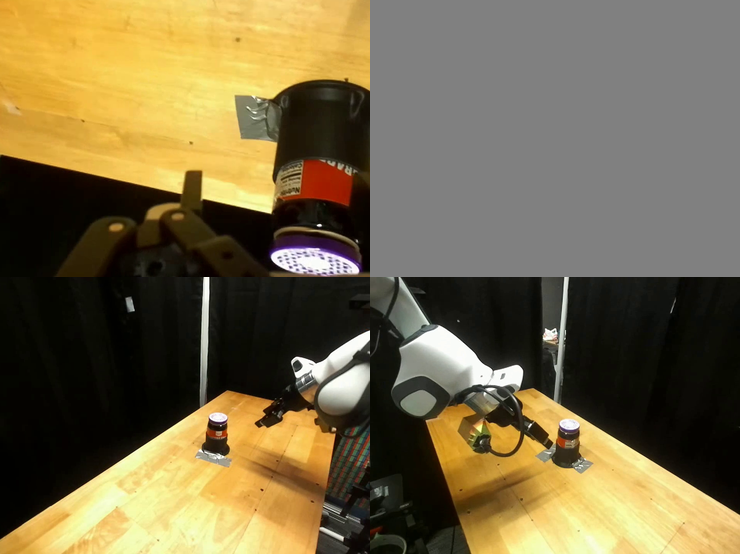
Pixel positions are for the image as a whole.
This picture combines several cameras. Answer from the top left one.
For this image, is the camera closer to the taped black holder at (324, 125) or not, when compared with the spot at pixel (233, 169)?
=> yes
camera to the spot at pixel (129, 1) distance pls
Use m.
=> 0.293m
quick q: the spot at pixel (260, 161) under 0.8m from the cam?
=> yes
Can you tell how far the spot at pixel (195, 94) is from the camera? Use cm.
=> 36.3cm
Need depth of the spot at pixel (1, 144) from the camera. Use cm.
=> 58.3cm
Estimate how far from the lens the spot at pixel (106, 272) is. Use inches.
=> 3.7in
